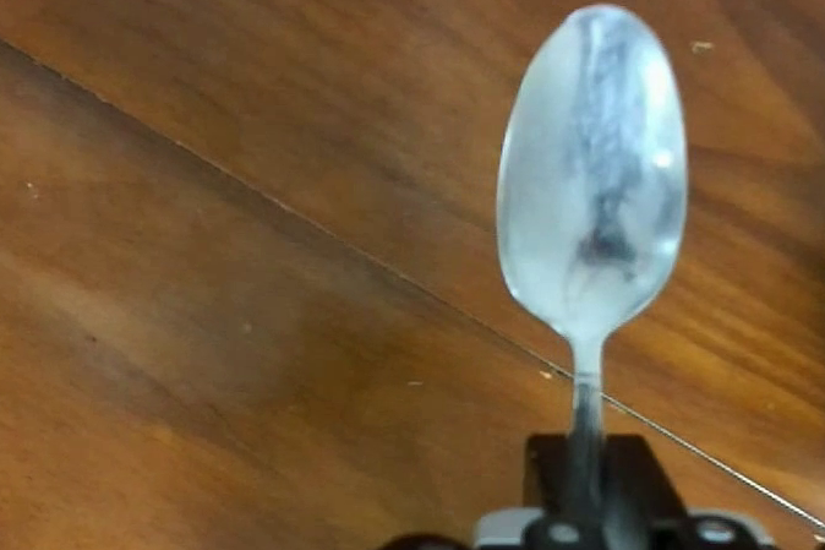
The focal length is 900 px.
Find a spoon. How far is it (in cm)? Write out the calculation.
Location: (594, 164)
Endpoints: (499, 253), (673, 267)
Size in the image = √((673 - 499)² + (267 - 253)²) = 175 px
True size ≈ 3.1 cm
Depth = focal length · true size / size in the image = 900 · 3.1 / 175 = 15.9 cm
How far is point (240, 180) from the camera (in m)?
0.270
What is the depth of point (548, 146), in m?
0.157
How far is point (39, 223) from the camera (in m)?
0.261
